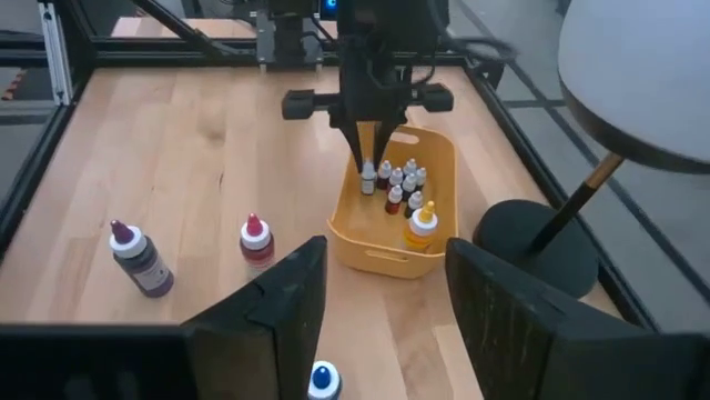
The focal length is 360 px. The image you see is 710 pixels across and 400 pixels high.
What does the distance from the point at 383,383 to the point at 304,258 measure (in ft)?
1.07

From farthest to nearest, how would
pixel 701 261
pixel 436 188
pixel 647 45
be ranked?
pixel 701 261 > pixel 436 188 > pixel 647 45

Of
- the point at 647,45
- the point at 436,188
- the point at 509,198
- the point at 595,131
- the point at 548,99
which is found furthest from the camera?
the point at 548,99

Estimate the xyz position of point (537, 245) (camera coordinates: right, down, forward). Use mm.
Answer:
(231, 57, 450)

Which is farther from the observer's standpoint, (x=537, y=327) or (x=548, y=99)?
(x=548, y=99)

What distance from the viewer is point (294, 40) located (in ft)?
2.20

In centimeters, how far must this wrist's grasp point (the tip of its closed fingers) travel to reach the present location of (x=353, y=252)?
29.3

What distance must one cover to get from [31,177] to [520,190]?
2.272 feet

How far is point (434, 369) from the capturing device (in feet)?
1.23

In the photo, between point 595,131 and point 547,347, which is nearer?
point 547,347

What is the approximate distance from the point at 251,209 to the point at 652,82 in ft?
1.40

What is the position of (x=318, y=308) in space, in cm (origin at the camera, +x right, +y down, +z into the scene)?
(-0.9, 2.8, 9.1)

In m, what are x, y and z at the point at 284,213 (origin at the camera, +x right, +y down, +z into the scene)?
(-0.093, 0.019, 0.482)

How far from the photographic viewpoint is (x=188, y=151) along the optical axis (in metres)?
0.54

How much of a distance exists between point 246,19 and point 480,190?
24.75 inches

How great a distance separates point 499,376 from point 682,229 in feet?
7.16

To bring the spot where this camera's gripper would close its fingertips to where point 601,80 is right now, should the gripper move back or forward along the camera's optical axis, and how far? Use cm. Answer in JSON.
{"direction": "forward", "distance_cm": 14.6}

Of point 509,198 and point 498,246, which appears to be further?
point 509,198

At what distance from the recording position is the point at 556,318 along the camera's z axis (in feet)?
0.20

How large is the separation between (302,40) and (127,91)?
32.1 cm

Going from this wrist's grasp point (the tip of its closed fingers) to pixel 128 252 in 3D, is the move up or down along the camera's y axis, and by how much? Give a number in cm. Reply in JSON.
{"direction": "down", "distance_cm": 3.1}

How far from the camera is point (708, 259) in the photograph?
1.55m

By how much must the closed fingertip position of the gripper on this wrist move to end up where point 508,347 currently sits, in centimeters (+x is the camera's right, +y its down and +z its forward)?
(2.2, 1.3, -3.4)

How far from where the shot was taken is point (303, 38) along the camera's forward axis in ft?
2.24

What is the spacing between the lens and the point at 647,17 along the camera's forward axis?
9.02 inches

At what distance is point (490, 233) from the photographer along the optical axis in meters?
0.46

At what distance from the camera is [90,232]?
43.5 centimetres
